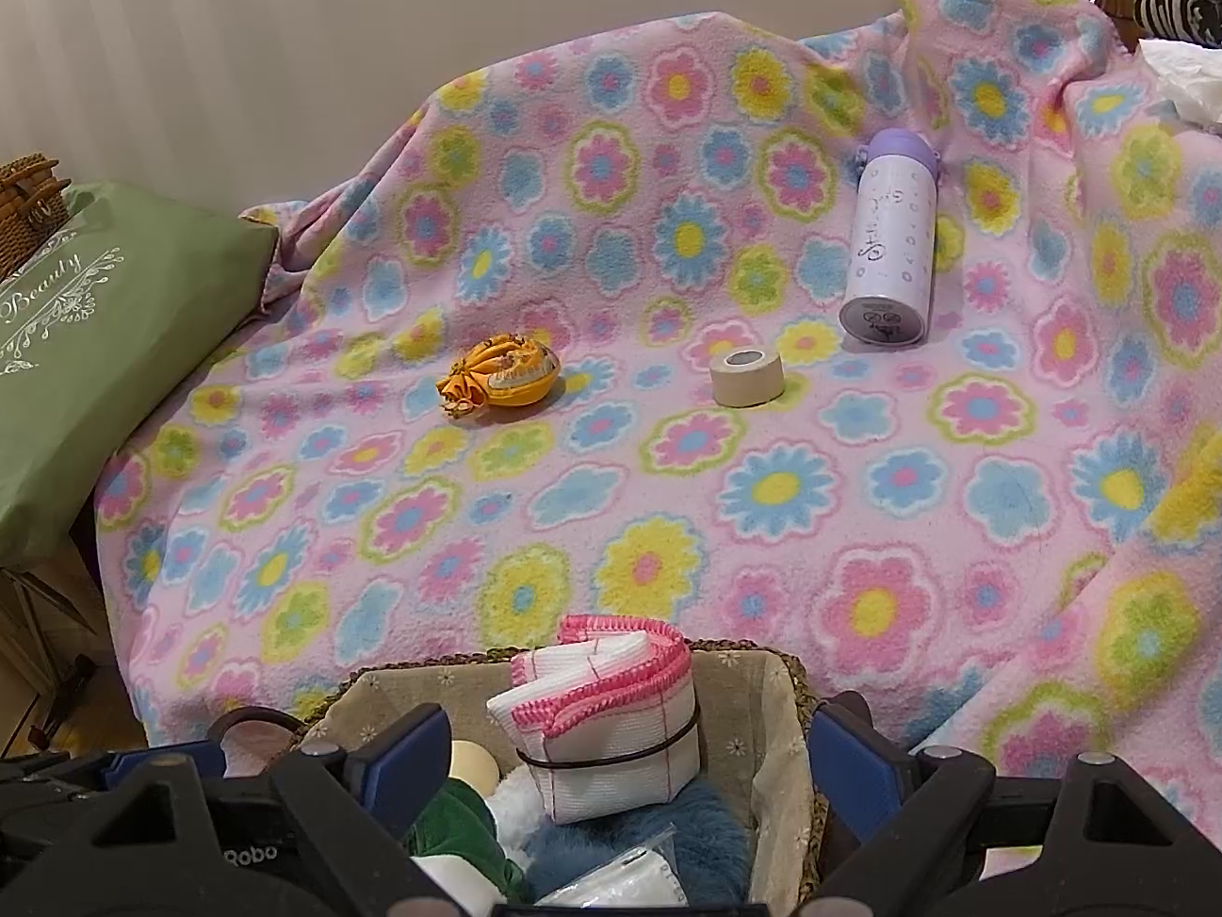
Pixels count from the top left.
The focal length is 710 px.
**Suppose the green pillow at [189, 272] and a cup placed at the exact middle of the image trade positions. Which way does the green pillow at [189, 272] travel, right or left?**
right

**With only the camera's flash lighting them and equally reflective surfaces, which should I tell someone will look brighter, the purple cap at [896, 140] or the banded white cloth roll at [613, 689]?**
the banded white cloth roll

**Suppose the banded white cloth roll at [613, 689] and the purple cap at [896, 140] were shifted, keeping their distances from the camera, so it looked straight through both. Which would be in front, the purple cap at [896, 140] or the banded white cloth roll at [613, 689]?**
the banded white cloth roll

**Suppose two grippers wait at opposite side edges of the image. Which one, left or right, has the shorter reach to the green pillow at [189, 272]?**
left

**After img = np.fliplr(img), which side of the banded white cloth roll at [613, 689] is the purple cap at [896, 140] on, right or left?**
left

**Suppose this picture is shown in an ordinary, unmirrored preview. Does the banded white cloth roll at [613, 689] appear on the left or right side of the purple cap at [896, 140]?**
left

